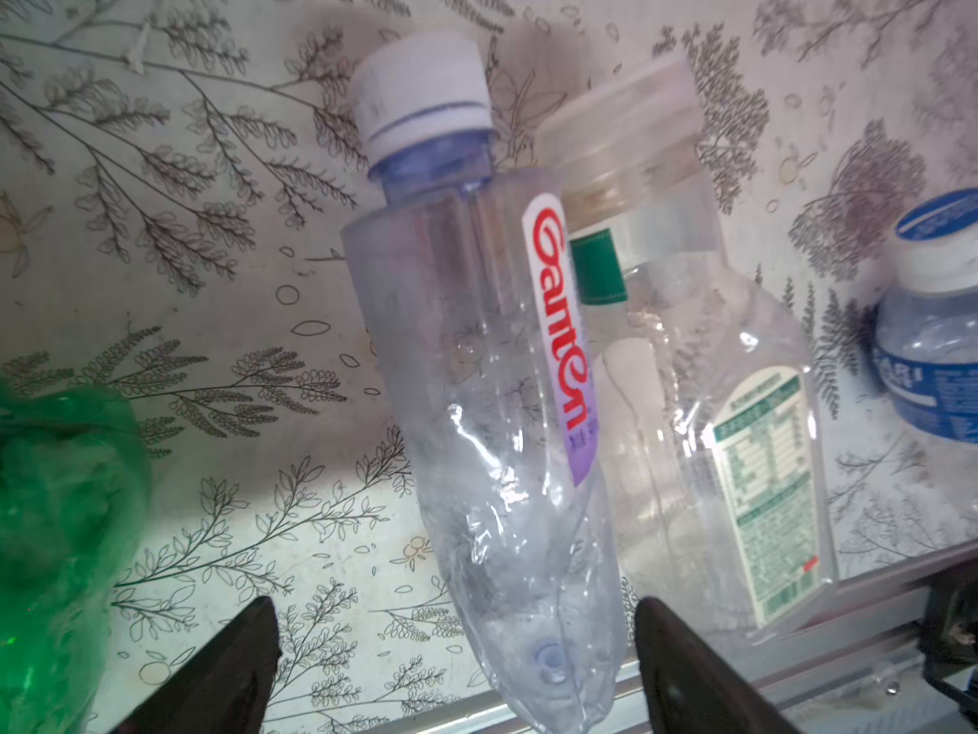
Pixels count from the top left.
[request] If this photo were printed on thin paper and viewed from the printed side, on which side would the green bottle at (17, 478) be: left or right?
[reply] Left
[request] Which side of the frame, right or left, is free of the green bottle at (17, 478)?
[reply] Right
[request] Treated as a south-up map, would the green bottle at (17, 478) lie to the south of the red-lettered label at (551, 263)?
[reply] No
